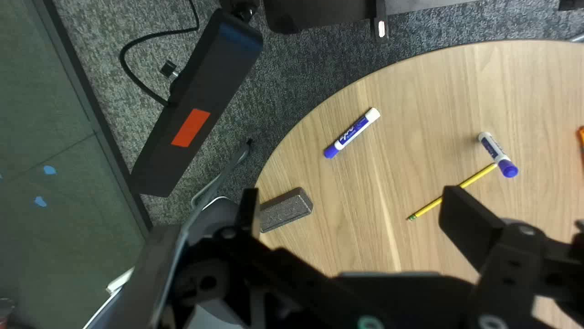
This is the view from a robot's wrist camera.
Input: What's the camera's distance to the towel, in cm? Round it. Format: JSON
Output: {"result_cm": null}
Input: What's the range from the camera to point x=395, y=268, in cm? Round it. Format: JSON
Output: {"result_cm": 71}
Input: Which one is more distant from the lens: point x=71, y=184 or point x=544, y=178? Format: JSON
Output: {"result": "point x=71, y=184"}
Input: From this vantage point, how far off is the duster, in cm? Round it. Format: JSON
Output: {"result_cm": 68}
